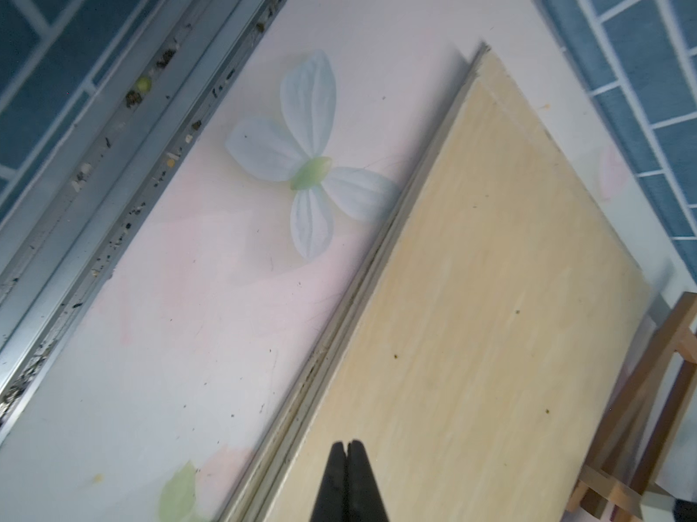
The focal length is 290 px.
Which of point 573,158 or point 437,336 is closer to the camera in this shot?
point 437,336

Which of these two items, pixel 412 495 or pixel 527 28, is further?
pixel 527 28

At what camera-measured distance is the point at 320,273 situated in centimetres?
20.1

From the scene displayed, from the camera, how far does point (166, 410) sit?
16.8cm

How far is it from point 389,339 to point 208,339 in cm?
11.9

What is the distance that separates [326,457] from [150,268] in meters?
0.157

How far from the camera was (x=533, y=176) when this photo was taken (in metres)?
0.254

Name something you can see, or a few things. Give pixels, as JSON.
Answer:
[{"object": "easel", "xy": [662, 383]}]

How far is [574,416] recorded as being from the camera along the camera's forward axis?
0.296 m

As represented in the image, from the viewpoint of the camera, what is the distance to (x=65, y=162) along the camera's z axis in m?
0.172

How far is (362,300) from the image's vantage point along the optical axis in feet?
0.654

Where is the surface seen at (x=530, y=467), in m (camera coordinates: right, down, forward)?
(0.175, 0.186, 0.270)

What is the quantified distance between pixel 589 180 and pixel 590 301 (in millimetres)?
116

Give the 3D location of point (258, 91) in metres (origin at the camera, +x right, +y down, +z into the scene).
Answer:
(-0.056, -0.097, 0.185)

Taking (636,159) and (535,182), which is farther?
(636,159)

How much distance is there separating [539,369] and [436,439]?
0.120m

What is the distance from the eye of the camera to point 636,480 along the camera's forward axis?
1.186 ft

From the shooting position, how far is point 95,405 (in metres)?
0.156
